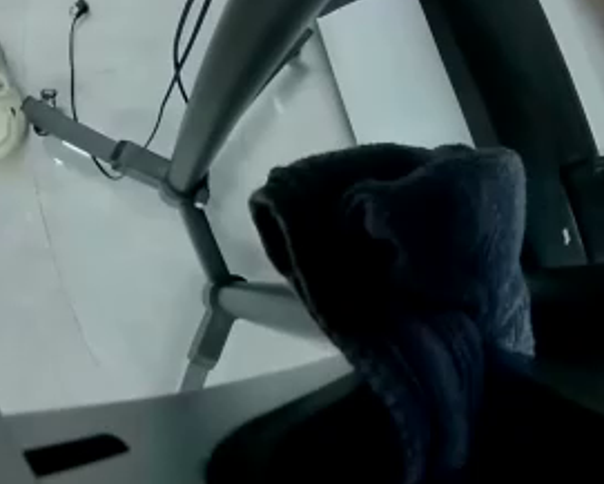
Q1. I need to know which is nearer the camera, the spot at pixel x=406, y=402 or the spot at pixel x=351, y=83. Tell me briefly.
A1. The spot at pixel x=406, y=402, by the look of it.

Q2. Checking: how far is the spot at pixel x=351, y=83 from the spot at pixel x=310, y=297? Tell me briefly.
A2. About 0.82 m.

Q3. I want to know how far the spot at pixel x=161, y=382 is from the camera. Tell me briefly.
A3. 0.63 m.

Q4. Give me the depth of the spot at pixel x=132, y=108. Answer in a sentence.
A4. I'd estimate 0.66 m.

